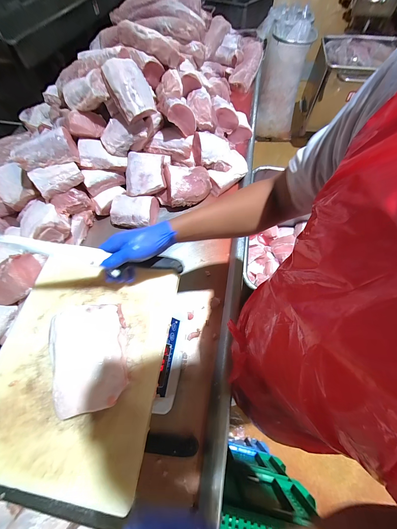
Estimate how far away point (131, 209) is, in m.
0.70
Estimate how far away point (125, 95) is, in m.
0.61
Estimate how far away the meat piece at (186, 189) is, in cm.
74.3
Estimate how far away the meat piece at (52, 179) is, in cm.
65.1
